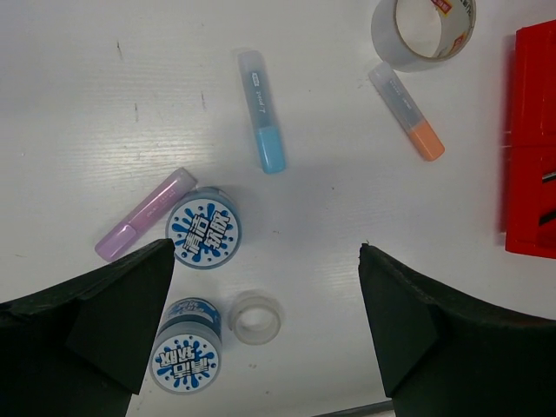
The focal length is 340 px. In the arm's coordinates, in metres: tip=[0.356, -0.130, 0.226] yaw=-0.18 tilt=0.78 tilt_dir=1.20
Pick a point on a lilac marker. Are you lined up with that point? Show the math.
Lilac marker: at (144, 226)
Going straight down, the gripper lands at: (239, 209)
Error right in the picture ≈ -0.090 m
Error up in the picture ≈ -0.021 m
Picture right, in the arm's axes = (cos(yaw), sin(yaw)) = (cos(-0.18), sin(-0.18)) = (0.984, -0.179)
Picture up, in the arm's axes = (-sin(yaw), cos(yaw)) = (0.179, 0.984)
Move = error right × picture right + error up × picture up = -0.090 × (0.984, -0.179) + (-0.021) × (0.179, 0.984) = (-0.092, -0.005) m
Target = tip + move = (0.356, -0.130) + (-0.092, -0.005) = (0.264, -0.135) m
Length of the move = √((-0.092)² + (-0.005)²) = 0.092 m
Lined up (within 0.02 m)? 0.092 ≥ 0.02, so no
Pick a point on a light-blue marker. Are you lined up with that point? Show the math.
Light-blue marker: at (263, 134)
Going straight down, the gripper lands at: (239, 209)
Error right in the picture ≈ 0.027 m
Error up in the picture ≈ 0.069 m
Picture right, in the arm's axes = (cos(yaw), sin(yaw)) = (cos(-0.18), sin(-0.18)) = (0.984, -0.179)
Picture up, in the arm's axes = (-sin(yaw), cos(yaw)) = (0.179, 0.984)
Move = error right × picture right + error up × picture up = 0.027 × (0.984, -0.179) + 0.069 × (0.179, 0.984) = (0.039, 0.063) m
Target = tip + move = (0.356, -0.130) + (0.039, 0.063) = (0.395, -0.067) m
Length of the move = √(0.039² + 0.063²) = 0.074 m
Lined up (within 0.02 m)? 0.074 ≥ 0.02, so no
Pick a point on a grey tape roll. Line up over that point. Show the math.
Grey tape roll: at (423, 26)
Going straight down, the gripper lands at: (239, 209)
Error right in the picture ≈ 0.197 m
Error up in the picture ≈ 0.186 m
Picture right, in the arm's axes = (cos(yaw), sin(yaw)) = (cos(-0.18), sin(-0.18)) = (0.984, -0.179)
Picture up, in the arm's axes = (-sin(yaw), cos(yaw)) = (0.179, 0.984)
Move = error right × picture right + error up × picture up = 0.197 × (0.984, -0.179) + 0.186 × (0.179, 0.984) = (0.227, 0.148) m
Target = tip + move = (0.356, -0.130) + (0.227, 0.148) = (0.583, 0.018) m
Length of the move = √(0.227² + 0.148²) = 0.271 m
Already lined up (within 0.02 m)? 0.271 ≥ 0.02, so no
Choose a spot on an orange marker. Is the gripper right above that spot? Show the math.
Orange marker: at (406, 110)
Going straight down, the gripper lands at: (239, 209)
Error right in the picture ≈ 0.176 m
Error up in the picture ≈ 0.097 m
Picture right, in the arm's axes = (cos(yaw), sin(yaw)) = (cos(-0.18), sin(-0.18)) = (0.984, -0.179)
Picture up, in the arm's axes = (-sin(yaw), cos(yaw)) = (0.179, 0.984)
Move = error right × picture right + error up × picture up = 0.176 × (0.984, -0.179) + 0.097 × (0.179, 0.984) = (0.191, 0.064) m
Target = tip + move = (0.356, -0.130) + (0.191, 0.064) = (0.547, -0.066) m
Length of the move = √(0.191² + 0.064²) = 0.201 m
Lined up (within 0.02 m)? 0.201 ≥ 0.02, so no
